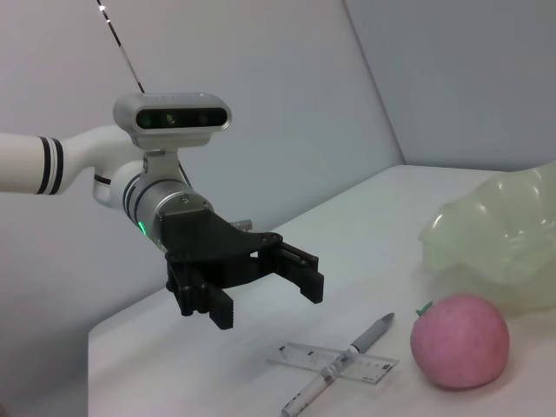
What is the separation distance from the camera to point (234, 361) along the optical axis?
1.752ft

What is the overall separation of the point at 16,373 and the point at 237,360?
46.1 cm

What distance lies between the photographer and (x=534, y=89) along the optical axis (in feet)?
2.071

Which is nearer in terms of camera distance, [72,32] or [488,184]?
[488,184]

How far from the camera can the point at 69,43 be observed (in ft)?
2.531

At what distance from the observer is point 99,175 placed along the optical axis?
20.27 inches

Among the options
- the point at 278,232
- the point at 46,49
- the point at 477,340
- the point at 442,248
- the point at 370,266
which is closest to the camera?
the point at 477,340

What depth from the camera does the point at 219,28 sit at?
33.05 inches

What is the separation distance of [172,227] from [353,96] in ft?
2.016

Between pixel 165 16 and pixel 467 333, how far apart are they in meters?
0.671

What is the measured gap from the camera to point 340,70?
912 mm

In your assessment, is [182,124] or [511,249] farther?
[511,249]

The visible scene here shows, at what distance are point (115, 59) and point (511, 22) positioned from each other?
1.799 ft

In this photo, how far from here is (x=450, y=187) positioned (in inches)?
29.63

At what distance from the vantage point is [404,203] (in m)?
0.762

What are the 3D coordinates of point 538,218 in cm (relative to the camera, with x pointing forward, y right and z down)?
(51.7, 24.7, 0.9)

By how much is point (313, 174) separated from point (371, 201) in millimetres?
143

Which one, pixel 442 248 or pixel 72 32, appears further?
pixel 72 32

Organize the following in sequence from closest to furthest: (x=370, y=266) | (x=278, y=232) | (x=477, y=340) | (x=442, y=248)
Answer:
(x=477, y=340), (x=442, y=248), (x=370, y=266), (x=278, y=232)

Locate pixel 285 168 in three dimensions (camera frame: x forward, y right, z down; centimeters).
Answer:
(91.7, 0.3, -7.3)

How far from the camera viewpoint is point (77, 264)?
0.816 meters

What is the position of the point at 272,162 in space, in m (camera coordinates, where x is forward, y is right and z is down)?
(0.908, -0.020, -0.083)

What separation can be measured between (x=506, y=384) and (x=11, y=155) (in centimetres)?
44.0
